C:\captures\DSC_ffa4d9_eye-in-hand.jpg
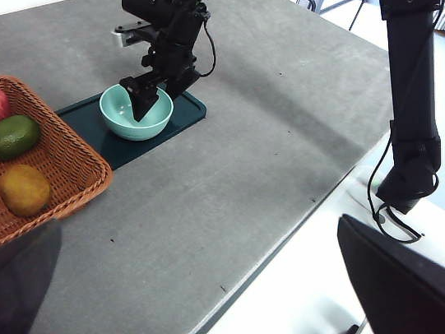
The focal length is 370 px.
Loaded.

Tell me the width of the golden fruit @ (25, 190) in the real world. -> 68mm
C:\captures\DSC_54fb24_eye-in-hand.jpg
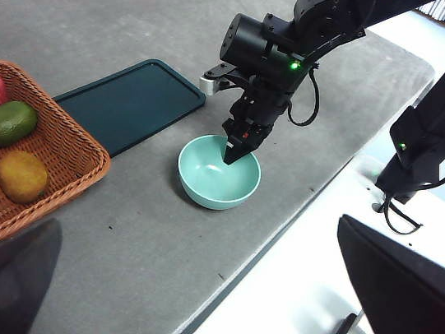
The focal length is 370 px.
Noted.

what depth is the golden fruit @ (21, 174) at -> 469mm
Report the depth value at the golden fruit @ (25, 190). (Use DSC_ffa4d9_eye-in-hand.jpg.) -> 473mm
